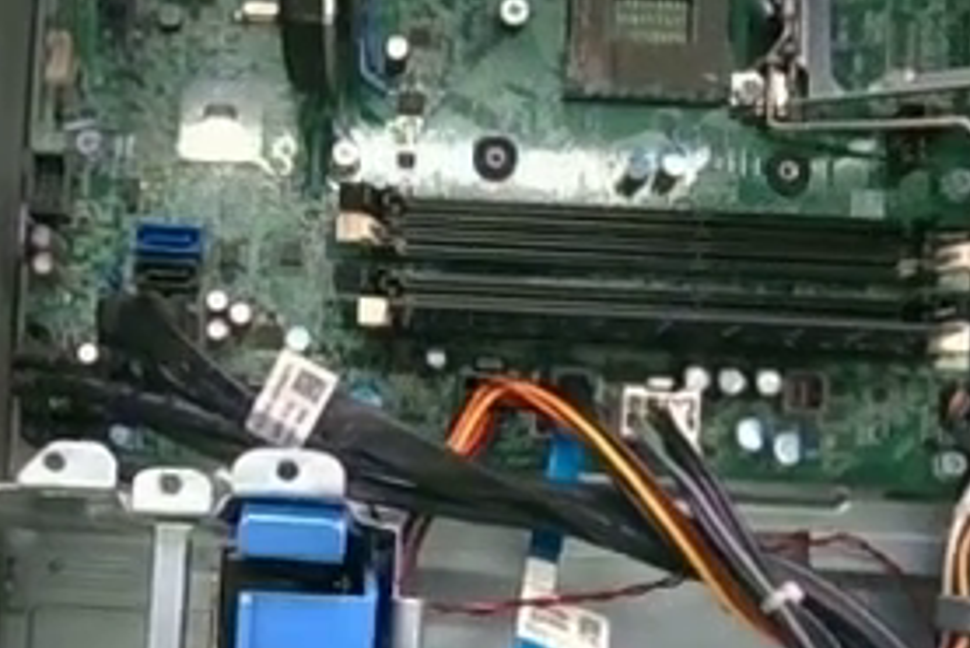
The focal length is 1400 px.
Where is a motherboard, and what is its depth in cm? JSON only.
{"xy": [502, 5], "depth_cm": 35.8}
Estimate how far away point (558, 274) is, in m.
0.348
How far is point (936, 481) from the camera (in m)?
0.350
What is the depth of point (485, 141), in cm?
35.5
